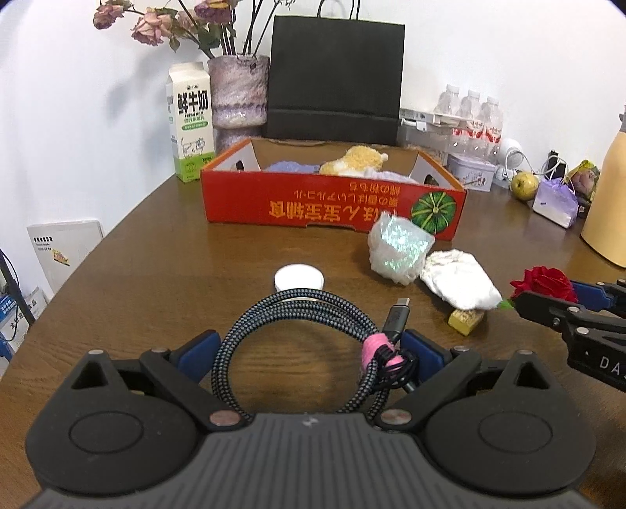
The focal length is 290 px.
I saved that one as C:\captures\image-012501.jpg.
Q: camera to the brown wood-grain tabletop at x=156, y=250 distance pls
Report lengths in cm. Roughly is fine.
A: About 30 centimeters from the camera.
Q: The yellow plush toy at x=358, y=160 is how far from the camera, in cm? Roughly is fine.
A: Depth: 40 centimeters.
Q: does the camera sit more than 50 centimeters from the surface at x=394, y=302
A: no
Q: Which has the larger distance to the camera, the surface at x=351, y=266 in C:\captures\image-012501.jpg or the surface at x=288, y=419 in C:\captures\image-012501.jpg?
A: My answer is the surface at x=351, y=266 in C:\captures\image-012501.jpg.
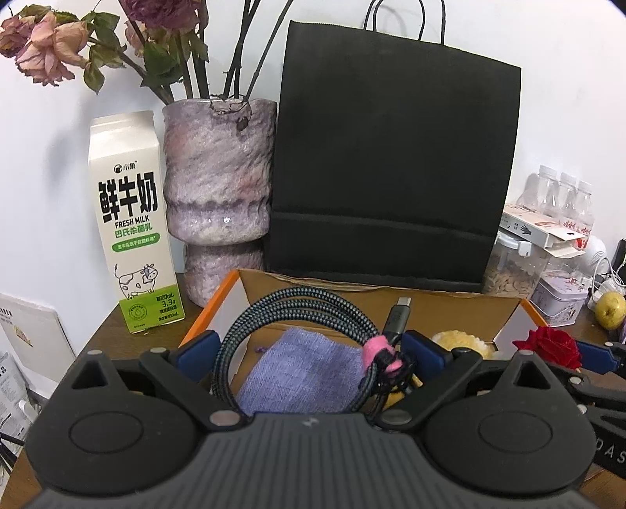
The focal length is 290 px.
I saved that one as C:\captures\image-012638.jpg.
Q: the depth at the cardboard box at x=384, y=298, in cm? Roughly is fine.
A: The cardboard box at x=384, y=298 sits about 28 centimeters away.
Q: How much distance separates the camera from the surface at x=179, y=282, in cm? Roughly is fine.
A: About 36 centimeters from the camera.
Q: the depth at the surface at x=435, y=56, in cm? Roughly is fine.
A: Estimated at 21 centimeters.
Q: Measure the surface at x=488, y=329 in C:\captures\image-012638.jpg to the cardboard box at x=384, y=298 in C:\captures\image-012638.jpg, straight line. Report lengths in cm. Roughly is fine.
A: Straight line: 14 centimeters.
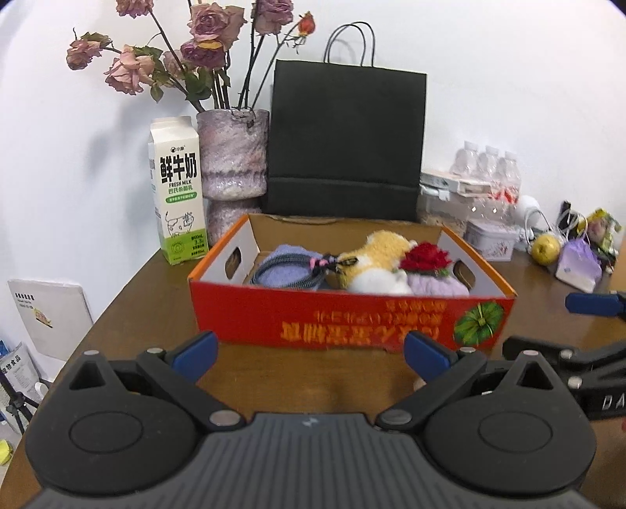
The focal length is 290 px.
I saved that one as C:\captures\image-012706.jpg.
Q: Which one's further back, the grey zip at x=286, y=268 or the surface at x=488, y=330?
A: the grey zip at x=286, y=268
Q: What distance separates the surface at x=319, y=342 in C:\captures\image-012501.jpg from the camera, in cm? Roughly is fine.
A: Somewhere near 21 centimeters.
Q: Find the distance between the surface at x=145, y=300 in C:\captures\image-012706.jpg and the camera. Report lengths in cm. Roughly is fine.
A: Estimated at 33 centimeters.
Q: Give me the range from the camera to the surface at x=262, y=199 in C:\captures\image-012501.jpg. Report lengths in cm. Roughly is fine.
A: 33 centimeters from the camera.
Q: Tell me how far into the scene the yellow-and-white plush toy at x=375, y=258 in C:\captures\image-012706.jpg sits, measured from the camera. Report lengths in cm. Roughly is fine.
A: I'd estimate 34 centimeters.
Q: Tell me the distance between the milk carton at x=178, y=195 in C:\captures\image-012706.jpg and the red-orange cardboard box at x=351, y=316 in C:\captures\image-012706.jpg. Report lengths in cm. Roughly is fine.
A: Around 31 centimeters.
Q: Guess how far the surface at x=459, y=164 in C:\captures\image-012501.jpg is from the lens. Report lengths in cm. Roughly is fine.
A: Approximately 53 centimeters.
